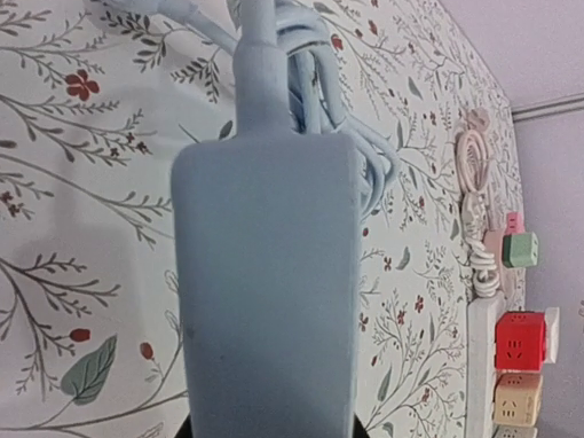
How much distance separates the camera from the surface at 28,374 in mm? Roughly is fine. Format: JSON
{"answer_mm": 116}
I'm trying to figure out if the surface at 274,374 or the surface at 578,432 is closer to the camera. Which? Format: JSON
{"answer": "surface at 274,374"}
how far between the surface at 552,195 and the surface at 578,432
(Unit: mm) Roughly is fine. Format: JSON
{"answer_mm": 538}
Can you tell me whether the surface at 552,195 or the surface at 147,395 is closer to the camera? Format: JSON
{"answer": "surface at 147,395"}
Can you estimate how far the surface at 69,368 is from the surface at 525,75 in mm? Roughly is fine. Format: JSON
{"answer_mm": 861}
The surface at 69,368 is how far from the camera in mm? Roughly is fine. Format: JSON
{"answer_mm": 128}
